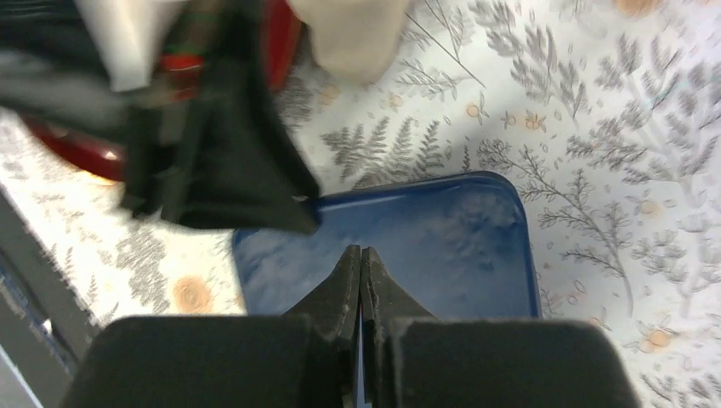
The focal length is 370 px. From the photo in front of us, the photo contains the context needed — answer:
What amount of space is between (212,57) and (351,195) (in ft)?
0.40

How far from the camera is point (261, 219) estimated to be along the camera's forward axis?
0.21m

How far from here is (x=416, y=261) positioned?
0.738 feet

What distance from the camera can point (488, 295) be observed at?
0.711 feet

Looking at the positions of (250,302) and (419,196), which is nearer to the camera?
(419,196)

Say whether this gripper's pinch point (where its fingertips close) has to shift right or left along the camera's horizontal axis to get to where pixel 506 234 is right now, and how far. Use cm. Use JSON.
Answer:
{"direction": "right", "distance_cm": 8.3}

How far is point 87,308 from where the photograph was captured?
1.192 ft

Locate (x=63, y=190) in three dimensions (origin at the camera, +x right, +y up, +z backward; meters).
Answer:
(-0.291, 0.017, -0.352)

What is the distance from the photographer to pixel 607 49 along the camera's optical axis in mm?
242

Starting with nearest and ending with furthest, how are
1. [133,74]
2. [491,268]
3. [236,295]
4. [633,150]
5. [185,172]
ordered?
[133,74] < [185,172] < [491,268] < [633,150] < [236,295]

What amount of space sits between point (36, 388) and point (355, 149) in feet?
1.39

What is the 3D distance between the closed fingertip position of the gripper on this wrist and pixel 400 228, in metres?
0.08

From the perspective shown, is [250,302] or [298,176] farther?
[250,302]

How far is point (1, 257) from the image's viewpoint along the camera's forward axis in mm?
377

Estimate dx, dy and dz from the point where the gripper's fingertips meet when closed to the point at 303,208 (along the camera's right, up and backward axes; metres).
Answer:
(-0.033, 0.018, -0.057)

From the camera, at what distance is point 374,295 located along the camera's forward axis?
92mm

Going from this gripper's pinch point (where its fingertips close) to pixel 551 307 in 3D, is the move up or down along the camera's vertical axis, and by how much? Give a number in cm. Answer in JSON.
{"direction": "down", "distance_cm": 5.5}

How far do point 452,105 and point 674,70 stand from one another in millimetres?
141

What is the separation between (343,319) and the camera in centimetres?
7.6

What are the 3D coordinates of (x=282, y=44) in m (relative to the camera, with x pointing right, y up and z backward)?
(-0.059, 0.119, -0.267)

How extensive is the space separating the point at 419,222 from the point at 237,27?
0.14m

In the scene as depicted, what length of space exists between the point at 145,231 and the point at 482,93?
313mm

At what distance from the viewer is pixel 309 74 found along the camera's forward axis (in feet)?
0.94

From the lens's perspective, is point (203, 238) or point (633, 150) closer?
point (633, 150)

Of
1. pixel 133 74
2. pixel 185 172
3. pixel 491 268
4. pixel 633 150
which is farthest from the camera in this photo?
pixel 633 150

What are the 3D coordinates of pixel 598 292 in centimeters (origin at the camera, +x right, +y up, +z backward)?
(16.7, -6.1, -26.1)

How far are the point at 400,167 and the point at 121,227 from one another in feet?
0.88
